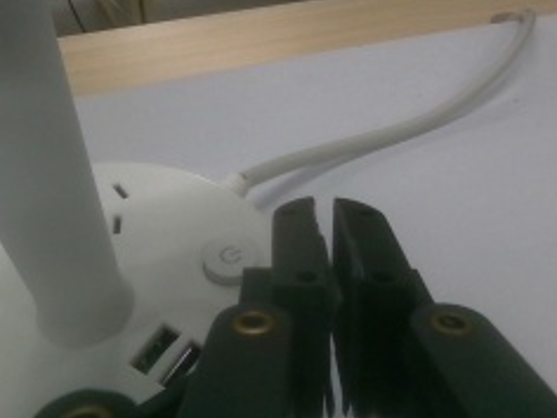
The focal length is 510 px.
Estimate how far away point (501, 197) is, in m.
0.209
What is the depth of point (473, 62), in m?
0.278
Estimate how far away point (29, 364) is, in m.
0.119
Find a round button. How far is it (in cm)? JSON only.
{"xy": [230, 253], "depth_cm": 14.3}
